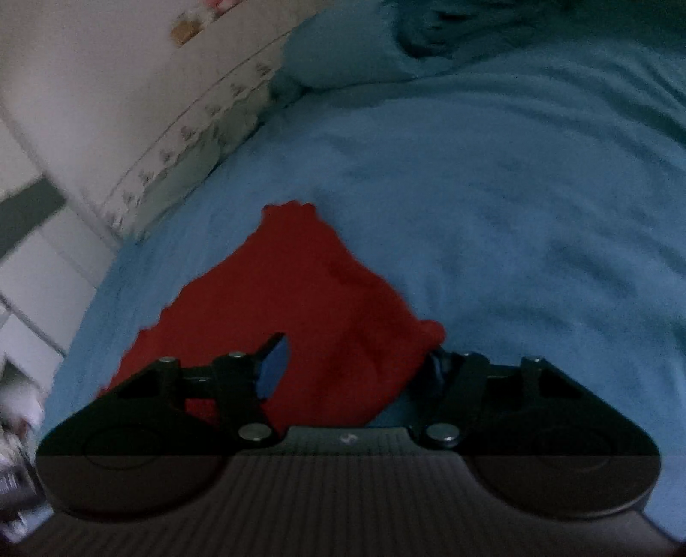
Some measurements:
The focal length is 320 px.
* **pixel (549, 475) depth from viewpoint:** 0.040 m.
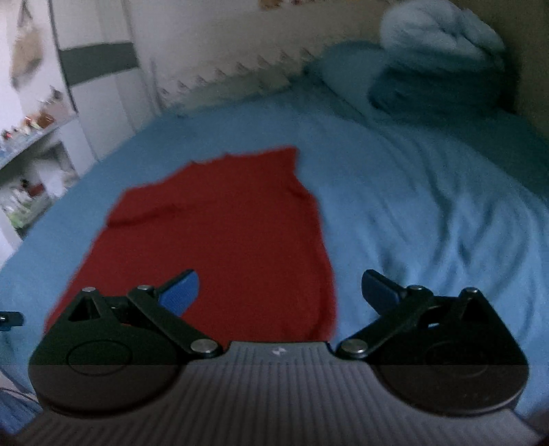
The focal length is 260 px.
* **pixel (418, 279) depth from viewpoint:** 0.253 m.
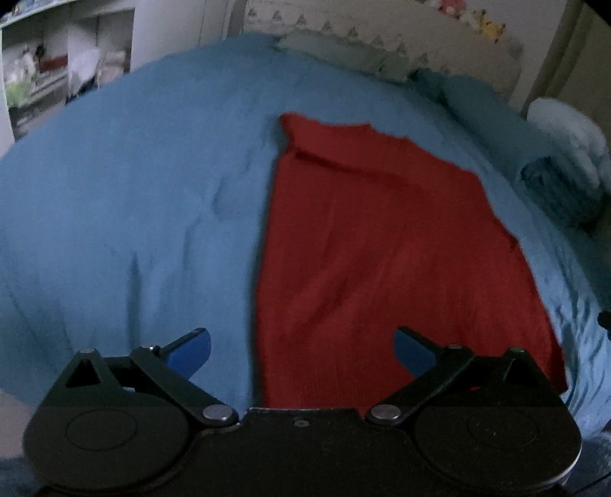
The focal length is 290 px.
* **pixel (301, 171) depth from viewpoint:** 0.377 m.
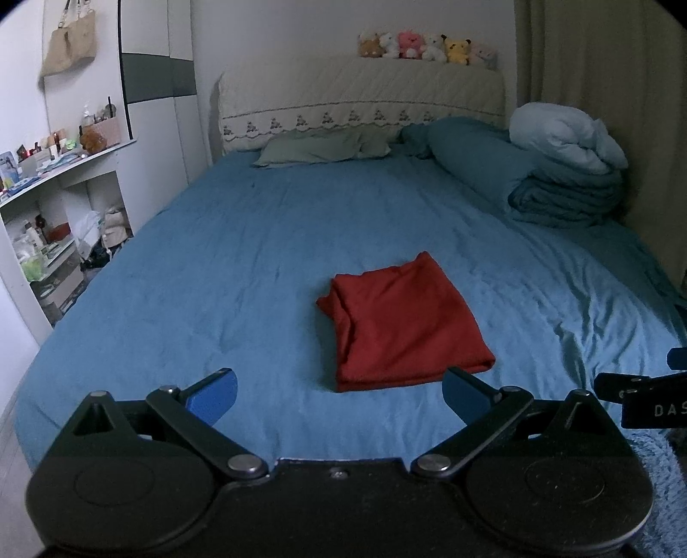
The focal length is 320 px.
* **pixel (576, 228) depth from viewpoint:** 0.787 m.
